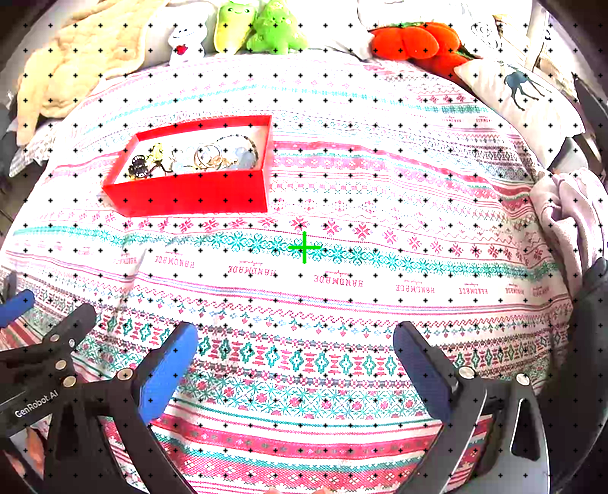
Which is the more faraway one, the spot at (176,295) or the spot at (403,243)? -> the spot at (403,243)
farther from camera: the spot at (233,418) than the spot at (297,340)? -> no
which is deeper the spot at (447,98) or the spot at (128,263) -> the spot at (447,98)
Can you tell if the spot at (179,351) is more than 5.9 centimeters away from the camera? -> yes
